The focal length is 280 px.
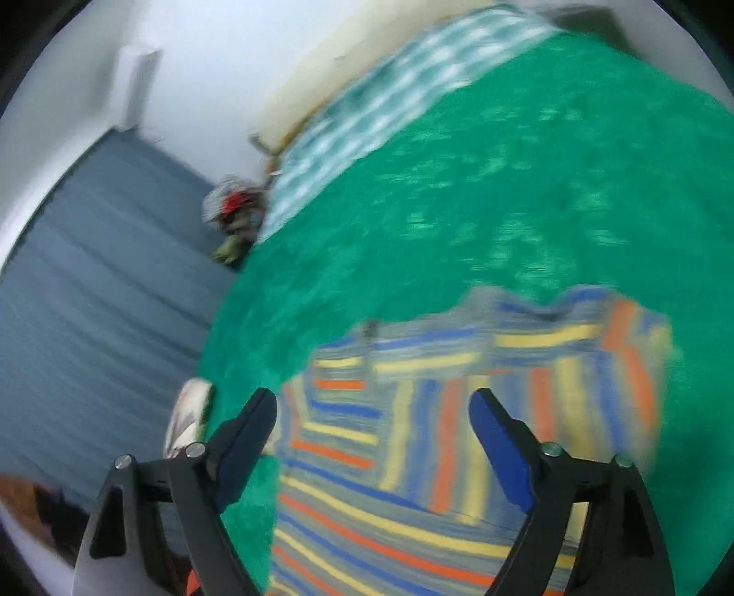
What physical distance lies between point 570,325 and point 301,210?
1.051 meters

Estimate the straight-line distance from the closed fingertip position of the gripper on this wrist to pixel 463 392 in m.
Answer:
0.111

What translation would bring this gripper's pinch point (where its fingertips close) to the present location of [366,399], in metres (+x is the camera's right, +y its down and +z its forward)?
(-0.006, 0.055, 0.158)

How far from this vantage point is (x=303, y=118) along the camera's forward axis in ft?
4.334

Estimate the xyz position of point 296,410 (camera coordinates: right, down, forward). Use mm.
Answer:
(-106, 138, 374)

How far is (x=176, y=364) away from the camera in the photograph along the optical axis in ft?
5.627

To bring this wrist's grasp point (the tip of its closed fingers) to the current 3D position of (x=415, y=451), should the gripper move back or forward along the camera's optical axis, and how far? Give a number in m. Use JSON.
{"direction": "forward", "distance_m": 0.085}

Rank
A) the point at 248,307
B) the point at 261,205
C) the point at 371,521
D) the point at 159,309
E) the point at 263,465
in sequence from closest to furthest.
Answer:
the point at 371,521 < the point at 263,465 < the point at 248,307 < the point at 159,309 < the point at 261,205

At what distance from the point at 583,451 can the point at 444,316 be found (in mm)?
174

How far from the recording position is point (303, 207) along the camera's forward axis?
3.404 ft

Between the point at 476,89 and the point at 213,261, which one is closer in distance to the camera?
the point at 476,89

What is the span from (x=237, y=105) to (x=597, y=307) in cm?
223.1

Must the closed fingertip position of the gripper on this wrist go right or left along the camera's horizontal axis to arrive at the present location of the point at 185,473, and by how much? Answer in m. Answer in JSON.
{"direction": "left", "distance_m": 0.054}

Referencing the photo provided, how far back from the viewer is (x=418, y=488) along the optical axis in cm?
19.4

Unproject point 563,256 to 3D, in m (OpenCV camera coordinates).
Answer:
(0.160, -0.047, 0.192)

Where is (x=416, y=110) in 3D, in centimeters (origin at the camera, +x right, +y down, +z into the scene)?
(14.2, -63.8, 71.1)

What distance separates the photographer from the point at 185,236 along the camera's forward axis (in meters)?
1.957

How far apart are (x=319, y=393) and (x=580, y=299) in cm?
31.2

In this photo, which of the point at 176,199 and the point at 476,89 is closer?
the point at 476,89

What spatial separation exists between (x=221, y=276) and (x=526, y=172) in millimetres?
2249

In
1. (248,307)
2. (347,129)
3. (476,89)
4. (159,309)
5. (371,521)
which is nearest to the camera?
(371,521)

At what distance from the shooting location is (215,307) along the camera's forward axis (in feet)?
6.531

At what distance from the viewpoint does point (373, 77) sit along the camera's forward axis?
36.78 inches

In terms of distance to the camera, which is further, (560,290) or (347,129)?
(347,129)

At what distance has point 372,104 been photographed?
950 mm

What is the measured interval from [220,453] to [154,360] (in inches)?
85.02

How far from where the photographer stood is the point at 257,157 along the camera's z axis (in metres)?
1.856
